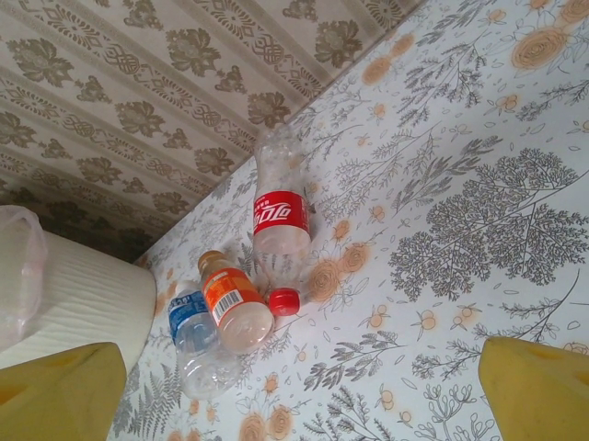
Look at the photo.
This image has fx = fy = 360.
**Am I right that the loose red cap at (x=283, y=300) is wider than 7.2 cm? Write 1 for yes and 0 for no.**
0

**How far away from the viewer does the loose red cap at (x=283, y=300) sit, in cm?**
34.2

